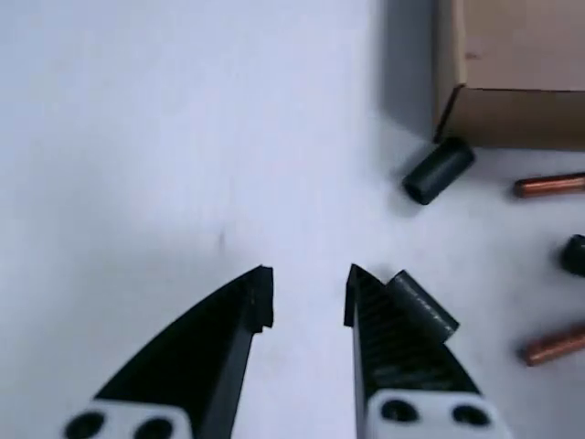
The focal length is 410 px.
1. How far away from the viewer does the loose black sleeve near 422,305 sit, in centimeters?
18.2 cm
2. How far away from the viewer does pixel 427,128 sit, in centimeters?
22.9 cm
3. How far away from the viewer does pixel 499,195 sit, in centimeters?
21.1 cm
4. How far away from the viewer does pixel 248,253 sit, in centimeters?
21.8 cm
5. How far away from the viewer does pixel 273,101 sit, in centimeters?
24.9 cm
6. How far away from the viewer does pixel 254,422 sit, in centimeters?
18.8 cm
